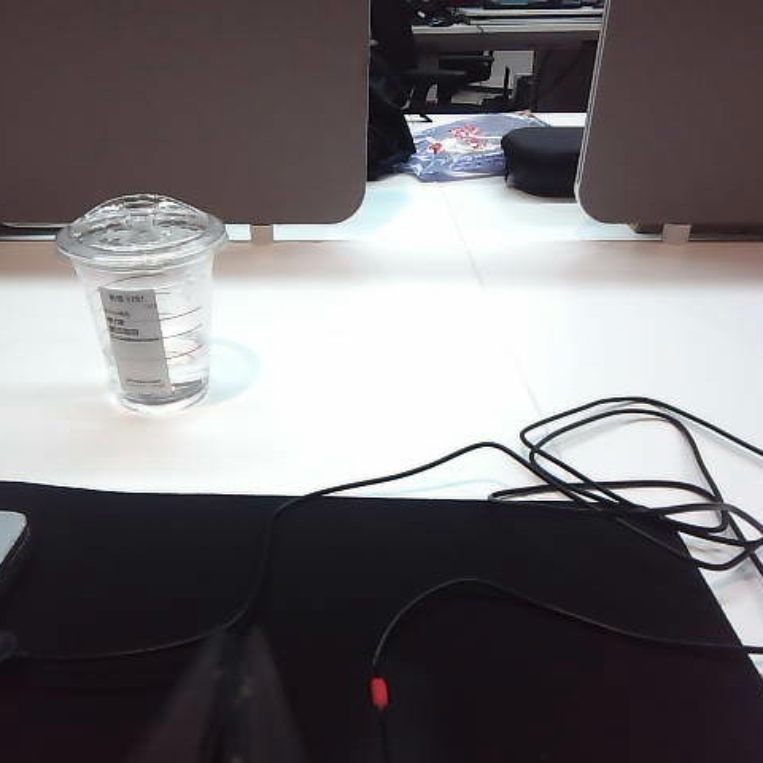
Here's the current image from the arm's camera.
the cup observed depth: 39.8 centimetres
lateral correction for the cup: left by 8.9 centimetres
